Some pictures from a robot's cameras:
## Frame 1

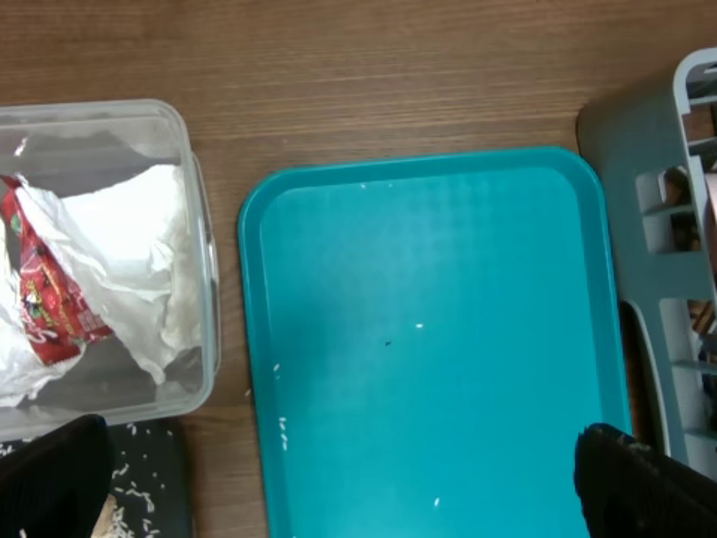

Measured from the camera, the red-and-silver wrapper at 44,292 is 32cm away.
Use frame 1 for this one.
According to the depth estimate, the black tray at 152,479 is 36cm from the camera.
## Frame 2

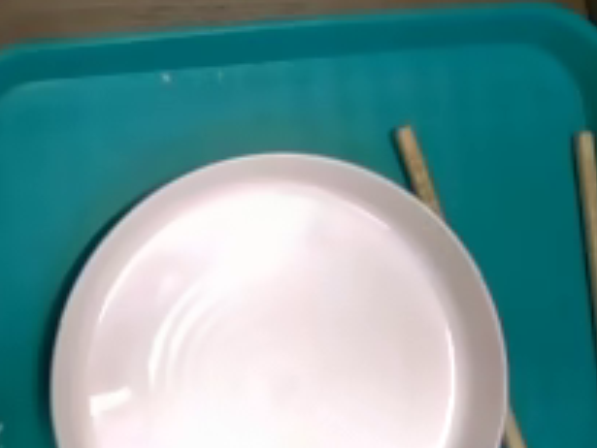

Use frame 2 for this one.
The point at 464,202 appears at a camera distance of 43cm.
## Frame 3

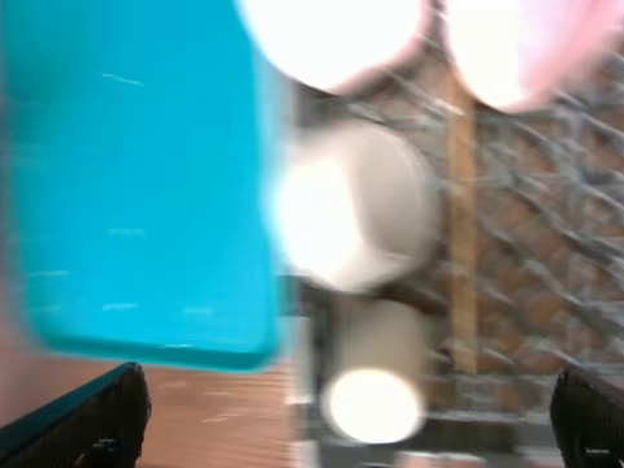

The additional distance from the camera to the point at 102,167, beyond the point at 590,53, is 13cm.
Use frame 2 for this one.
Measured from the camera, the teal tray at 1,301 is 37cm away.
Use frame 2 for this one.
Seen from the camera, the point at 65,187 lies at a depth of 38cm.
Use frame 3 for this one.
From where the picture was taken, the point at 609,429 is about 7cm away.
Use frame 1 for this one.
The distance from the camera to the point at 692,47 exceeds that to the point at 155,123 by 15cm.
